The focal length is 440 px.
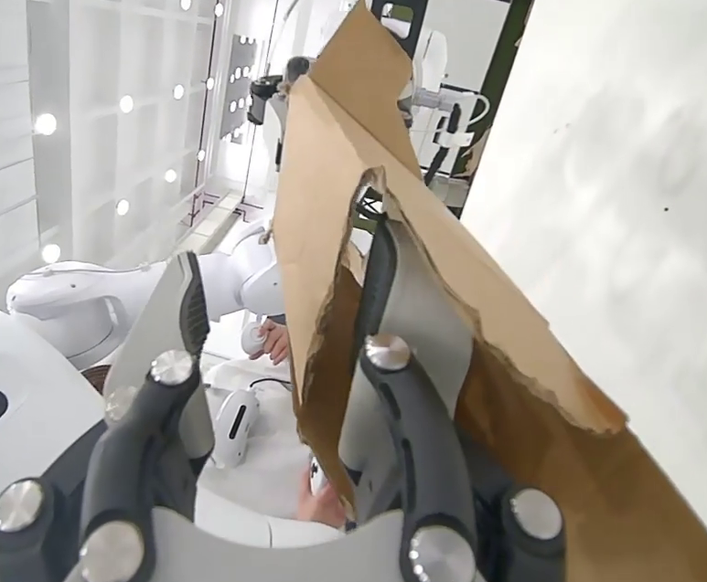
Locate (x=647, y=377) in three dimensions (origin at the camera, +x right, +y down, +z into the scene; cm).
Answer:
(18.4, 5.4, 29.4)

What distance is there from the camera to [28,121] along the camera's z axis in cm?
374.2

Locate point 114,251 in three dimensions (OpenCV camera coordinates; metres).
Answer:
(-3.104, -0.517, 5.285)

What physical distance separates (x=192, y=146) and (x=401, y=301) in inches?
281.92

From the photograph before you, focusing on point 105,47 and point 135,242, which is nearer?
point 105,47

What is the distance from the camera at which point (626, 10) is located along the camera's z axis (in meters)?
0.365

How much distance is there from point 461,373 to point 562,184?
0.398 metres

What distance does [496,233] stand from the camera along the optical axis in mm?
563

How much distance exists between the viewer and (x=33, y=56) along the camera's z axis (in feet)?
12.225

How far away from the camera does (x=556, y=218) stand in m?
0.433

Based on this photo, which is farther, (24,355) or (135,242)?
(135,242)

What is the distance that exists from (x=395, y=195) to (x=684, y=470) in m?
0.256

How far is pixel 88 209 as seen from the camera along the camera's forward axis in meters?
4.619

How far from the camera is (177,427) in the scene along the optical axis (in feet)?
0.256

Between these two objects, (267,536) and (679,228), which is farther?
(267,536)

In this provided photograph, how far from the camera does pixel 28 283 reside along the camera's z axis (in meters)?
0.477

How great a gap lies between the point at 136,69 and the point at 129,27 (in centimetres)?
47.7

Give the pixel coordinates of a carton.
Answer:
(328, 177)
